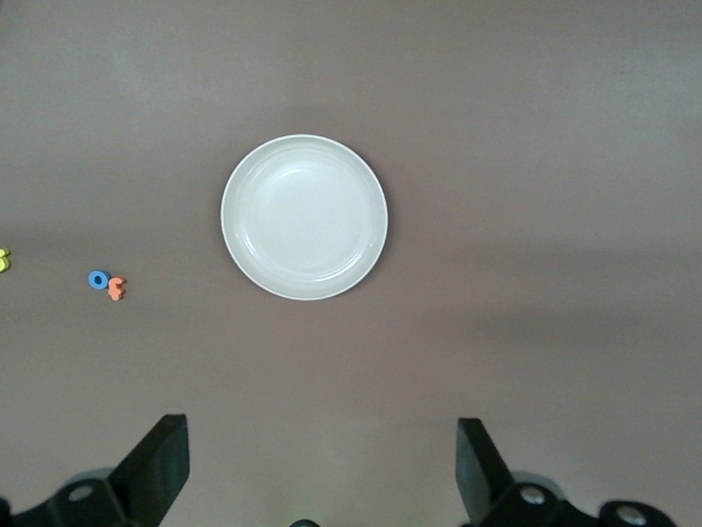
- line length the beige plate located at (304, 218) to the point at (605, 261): 379 millimetres
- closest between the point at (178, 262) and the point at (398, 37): The point at (398, 37)
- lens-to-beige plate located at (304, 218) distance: 566 millimetres
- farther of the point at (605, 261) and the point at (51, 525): The point at (605, 261)
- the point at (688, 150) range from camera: 530 millimetres
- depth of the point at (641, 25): 500 millimetres
